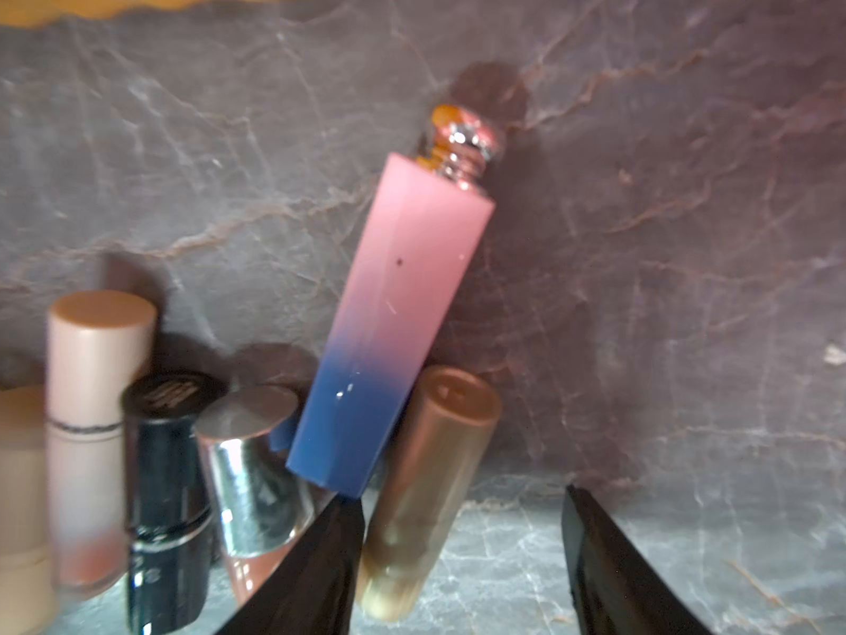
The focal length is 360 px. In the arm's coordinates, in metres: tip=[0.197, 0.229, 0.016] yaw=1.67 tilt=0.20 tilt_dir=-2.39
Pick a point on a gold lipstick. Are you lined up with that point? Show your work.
Gold lipstick: at (440, 440)
Spot straight below the gripper: (461, 513)
Error right in the picture ≈ -0.004 m
Error up in the picture ≈ 0.029 m
Picture right, in the arm's axes = (cos(yaw), sin(yaw)) = (cos(1.67), sin(1.67)) = (-0.099, 0.995)
Picture up, in the arm's axes = (-sin(yaw), cos(yaw)) = (-0.995, -0.099)
Move = error right × picture right + error up × picture up = -0.004 × (-0.099, 0.995) + 0.029 × (-0.995, -0.099) = (-0.028, -0.007) m
Goal = tip + move = (0.197, 0.229) + (-0.028, -0.007) = (0.169, 0.222) m
Length of the move = √((-0.028)² + (-0.007)²) = 0.029 m
Lined up (within 0.02 m)? 0.029 ≥ 0.02, so no
